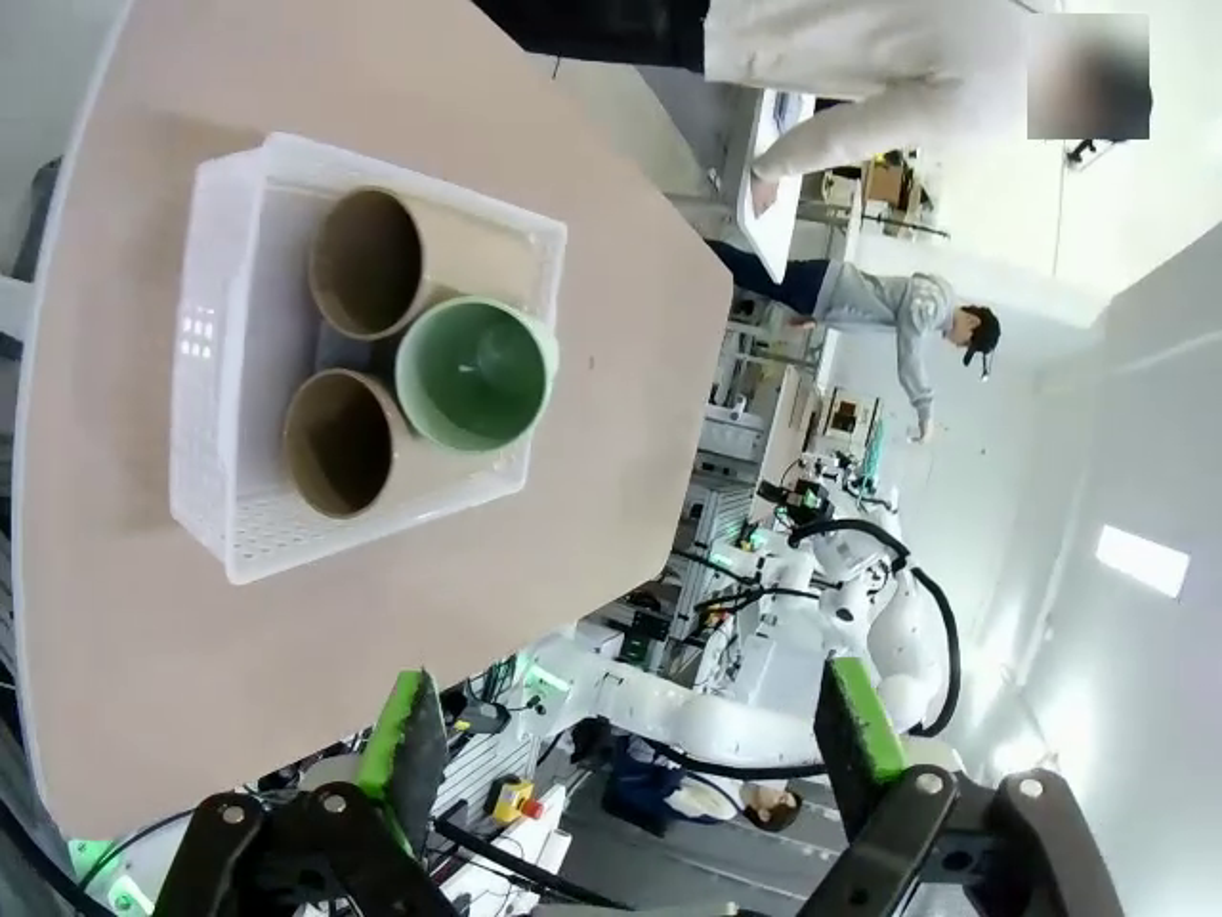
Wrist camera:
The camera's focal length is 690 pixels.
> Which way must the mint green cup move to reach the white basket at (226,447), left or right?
Left
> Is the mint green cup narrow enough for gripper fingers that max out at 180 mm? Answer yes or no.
Yes
